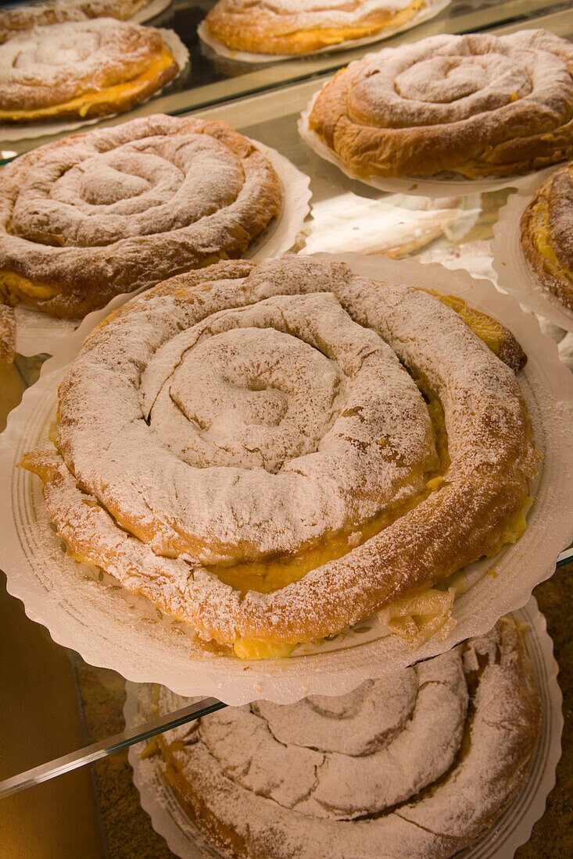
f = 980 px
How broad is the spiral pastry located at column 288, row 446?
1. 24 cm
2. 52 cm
1
